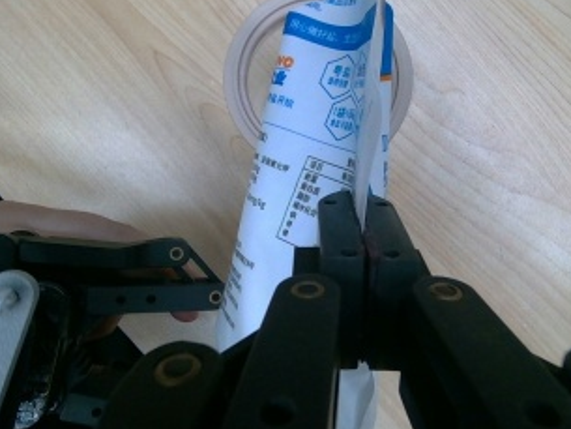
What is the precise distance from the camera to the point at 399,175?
25.6cm

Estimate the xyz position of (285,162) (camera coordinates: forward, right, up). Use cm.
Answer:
(13.8, 0.0, 1.8)

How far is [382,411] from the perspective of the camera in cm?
26.0

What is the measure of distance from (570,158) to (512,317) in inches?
4.28

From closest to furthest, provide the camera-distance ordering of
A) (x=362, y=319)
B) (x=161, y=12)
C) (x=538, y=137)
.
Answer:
1. (x=362, y=319)
2. (x=538, y=137)
3. (x=161, y=12)

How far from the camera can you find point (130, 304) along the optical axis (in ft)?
0.491

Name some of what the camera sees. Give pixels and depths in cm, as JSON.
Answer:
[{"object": "pouch", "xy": [367, 165], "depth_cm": 10.8}]

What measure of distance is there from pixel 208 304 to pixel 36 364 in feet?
0.188

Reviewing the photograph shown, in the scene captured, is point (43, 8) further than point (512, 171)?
Yes

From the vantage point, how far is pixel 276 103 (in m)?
0.139

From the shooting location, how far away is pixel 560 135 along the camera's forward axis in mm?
245

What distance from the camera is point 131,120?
0.892ft

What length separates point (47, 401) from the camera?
0.140m

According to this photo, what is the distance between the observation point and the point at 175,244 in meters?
0.154

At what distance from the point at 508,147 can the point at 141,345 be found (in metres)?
0.270

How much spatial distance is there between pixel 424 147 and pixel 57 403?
22.6 centimetres

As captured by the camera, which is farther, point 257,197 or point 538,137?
point 538,137

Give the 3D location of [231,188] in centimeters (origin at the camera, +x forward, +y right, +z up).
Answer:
(26.6, -3.4, 1.7)
